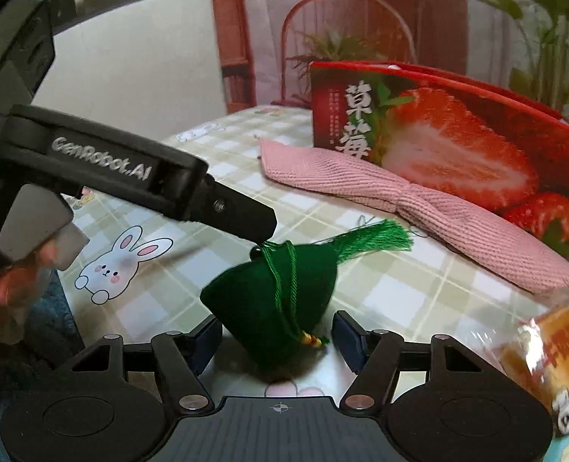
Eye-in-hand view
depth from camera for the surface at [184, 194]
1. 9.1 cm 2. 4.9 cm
1. 9.1 cm
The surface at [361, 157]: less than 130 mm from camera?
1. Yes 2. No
2. No
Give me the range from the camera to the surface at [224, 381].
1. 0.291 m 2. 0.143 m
2. 0.143 m
